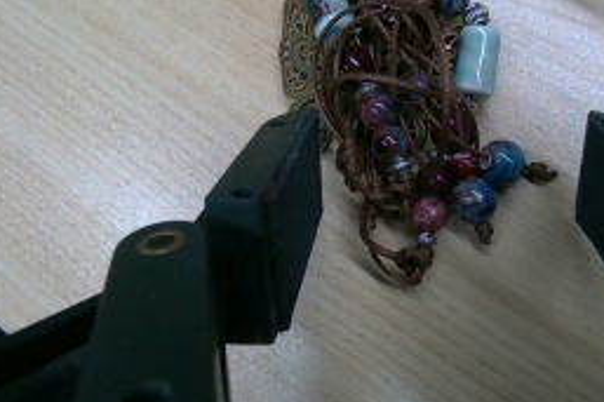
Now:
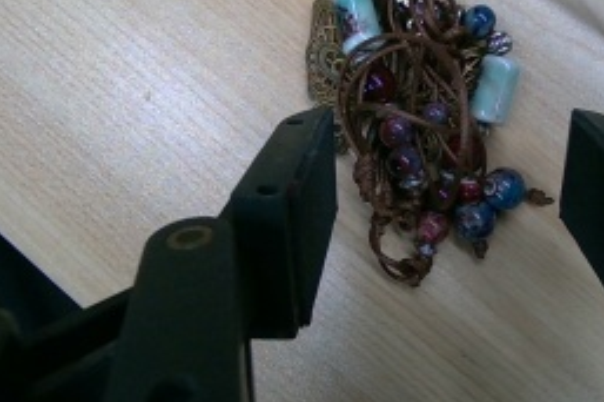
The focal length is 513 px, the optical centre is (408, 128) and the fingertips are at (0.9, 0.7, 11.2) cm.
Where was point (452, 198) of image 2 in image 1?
[446, 178]
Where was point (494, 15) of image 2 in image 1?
out of view
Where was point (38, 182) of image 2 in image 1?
out of view
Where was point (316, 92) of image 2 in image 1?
[291, 89]
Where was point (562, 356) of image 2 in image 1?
[596, 351]
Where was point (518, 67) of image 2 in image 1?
[496, 34]
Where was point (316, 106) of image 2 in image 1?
[295, 107]
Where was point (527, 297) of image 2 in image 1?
[544, 285]
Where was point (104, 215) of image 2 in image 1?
[67, 248]
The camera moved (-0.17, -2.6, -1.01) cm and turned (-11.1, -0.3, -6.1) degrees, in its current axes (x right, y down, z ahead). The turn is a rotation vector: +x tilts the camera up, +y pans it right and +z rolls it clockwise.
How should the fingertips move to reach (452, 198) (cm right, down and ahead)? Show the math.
In image 1: (446, 178)
Lens distortion: small
Without the rotation = (446, 178) rotated by (11.1, 0.3, 6.1) degrees = (448, 82)
Disparity in y = 82 - 198 = -116 px
Pixels from centre = 82 - 128 = -46 px
Depth = (focal length * move down - pixels from centre * move ahead) / disparity = (513 * (-2.6) - (-46) * (-1.01)) / (-116) = (-1333.8 - 46.46) / (-116) = -1380.26 / (-116) = 11.9 cm
Right of the camera = (x - centre x) * depth / focal length = (452 - 408) * 11.9 / 513 = 1.0 cm
Down from the camera = (y - centre y) * depth / focal length = (198 - 128) * 11.9 / 513 = 1.6 cm
From the fingertips = (right, down, depth) - fingertips = (1.0, 1.6, 11.9) - (0.9, 0.7, 11.2) = (0.1, 0.9, 0.7) cm
Would closing now pinch that exact spot? maybe
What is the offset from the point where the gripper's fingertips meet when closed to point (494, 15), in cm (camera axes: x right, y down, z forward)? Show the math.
In image 1: out of view, so can't triangulate
Estimated depth: about 12.0 cm
Right of the camera = (x - centre x) * depth / focal length = (494 - 408) * 12.0 / 513 = 2.0 cm
Down from the camera = (y - centre y) * depth / focal length = (15 - 128) * 12.0 / 513 = -2.6 cm
From the fingertips = (right, down, depth) - fingertips = (2.0, -2.6, 12.0) - (0.9, 0.7, 11.2) = (1.1, -3.3, 0.8) cm
Would closing now pinch that exact spot? no
